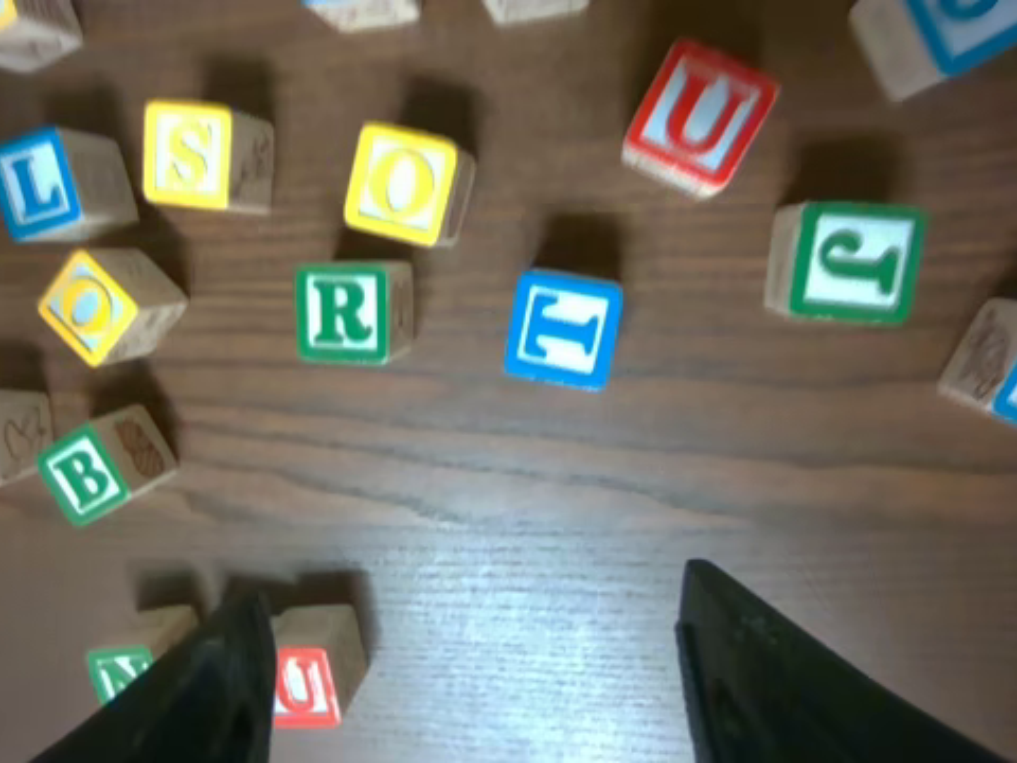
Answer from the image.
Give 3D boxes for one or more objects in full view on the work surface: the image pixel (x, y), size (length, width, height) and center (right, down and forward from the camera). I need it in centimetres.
1. wooden alphabet block: [861, 263]; [3.4, 3.0, 3.1]; [9.1, -3.4, 20.1] cm
2. wooden alphabet block: [348, 312]; [3.2, 3.0, 3.0]; [-4.7, -2.3, 22.3] cm
3. wooden alphabet block: [198, 155]; [3.4, 3.1, 3.0]; [-9.5, -7.3, 22.0] cm
4. wooden alphabet block: [111, 306]; [3.5, 3.4, 3.0]; [-13.6, -2.8, 23.4] cm
5. wooden alphabet block: [115, 458]; [3.3, 3.2, 3.0]; [-14.7, 3.0, 24.7] cm

